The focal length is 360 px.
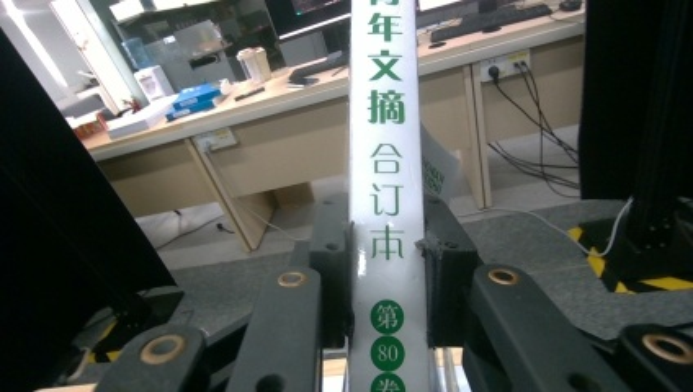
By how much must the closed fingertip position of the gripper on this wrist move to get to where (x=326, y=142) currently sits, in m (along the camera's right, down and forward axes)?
(-0.093, -0.233, 1.381)

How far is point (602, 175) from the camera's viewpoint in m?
1.183

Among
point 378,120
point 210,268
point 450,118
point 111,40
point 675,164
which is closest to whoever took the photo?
point 378,120

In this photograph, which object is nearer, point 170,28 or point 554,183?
point 554,183

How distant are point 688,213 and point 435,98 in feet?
2.932

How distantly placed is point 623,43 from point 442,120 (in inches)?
23.59

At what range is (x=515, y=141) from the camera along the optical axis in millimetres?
1987

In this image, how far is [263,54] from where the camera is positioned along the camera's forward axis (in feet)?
5.432

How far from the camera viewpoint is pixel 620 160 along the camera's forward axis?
3.709ft

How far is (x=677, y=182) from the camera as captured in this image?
1.050 metres

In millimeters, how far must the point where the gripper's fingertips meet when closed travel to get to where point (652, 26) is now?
1211

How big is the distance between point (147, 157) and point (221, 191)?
354 millimetres

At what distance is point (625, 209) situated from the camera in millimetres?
1197

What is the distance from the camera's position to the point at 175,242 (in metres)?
2.178

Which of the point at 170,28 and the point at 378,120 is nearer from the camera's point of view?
the point at 378,120

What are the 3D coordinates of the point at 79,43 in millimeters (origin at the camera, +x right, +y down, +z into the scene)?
(-3053, -1759, 4030)

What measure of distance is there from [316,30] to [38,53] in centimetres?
411.4

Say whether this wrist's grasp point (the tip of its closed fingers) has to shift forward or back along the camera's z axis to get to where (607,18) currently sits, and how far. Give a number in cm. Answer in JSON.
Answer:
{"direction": "forward", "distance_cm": 83.2}

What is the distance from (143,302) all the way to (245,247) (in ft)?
1.691

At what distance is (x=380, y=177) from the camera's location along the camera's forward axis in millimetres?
92

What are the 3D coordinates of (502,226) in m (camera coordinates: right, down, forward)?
(0.659, 0.124, 1.495)

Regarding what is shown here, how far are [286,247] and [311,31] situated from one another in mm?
1035

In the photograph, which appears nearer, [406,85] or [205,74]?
[406,85]

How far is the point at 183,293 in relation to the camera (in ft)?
5.559

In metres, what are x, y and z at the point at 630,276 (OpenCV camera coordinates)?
(0.905, 0.255, 1.123)

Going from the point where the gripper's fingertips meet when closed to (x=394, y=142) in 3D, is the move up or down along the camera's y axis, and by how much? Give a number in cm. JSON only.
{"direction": "up", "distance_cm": 2.1}

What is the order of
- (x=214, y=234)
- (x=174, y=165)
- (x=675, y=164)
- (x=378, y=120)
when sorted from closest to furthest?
(x=378, y=120)
(x=675, y=164)
(x=174, y=165)
(x=214, y=234)
